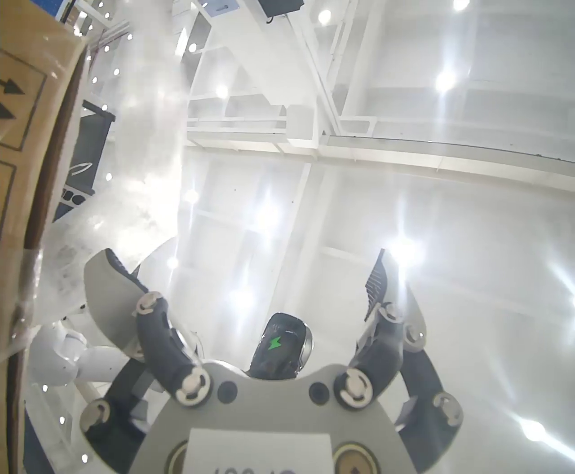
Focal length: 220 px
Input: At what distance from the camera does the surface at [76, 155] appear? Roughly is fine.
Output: I'd estimate 0.81 m.
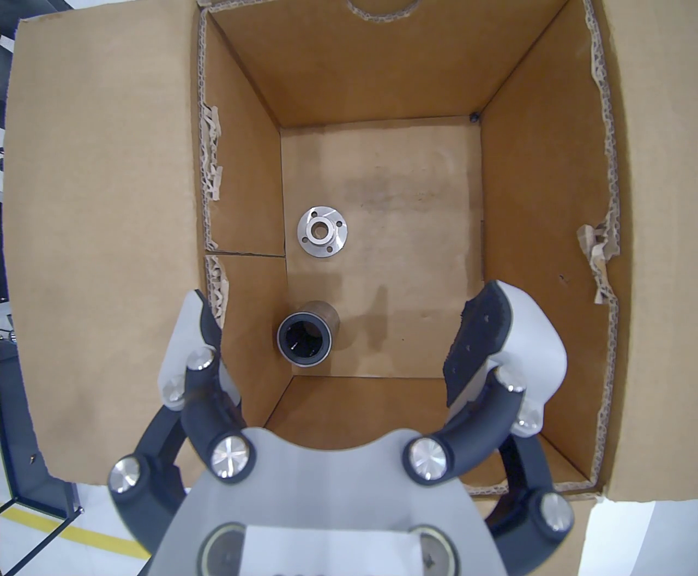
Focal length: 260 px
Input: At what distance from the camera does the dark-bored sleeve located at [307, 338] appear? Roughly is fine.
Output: I'd estimate 0.26 m.
